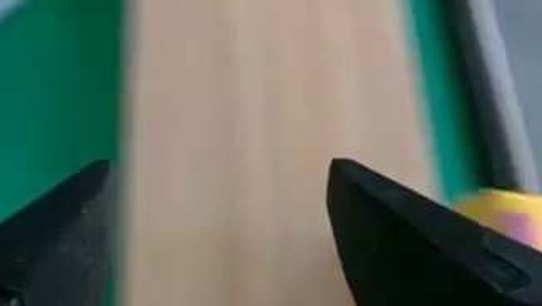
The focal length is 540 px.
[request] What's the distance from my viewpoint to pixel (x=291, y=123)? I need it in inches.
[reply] 13.9 in, roughly.
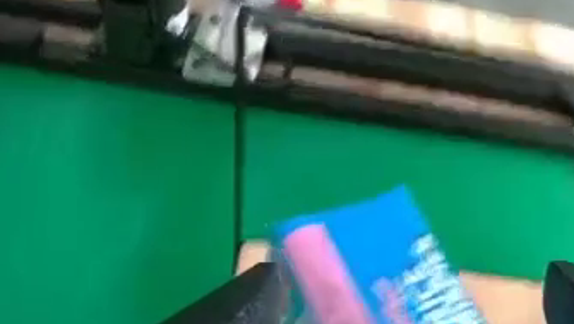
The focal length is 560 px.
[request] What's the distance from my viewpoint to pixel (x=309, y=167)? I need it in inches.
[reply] 15.1 in, roughly.
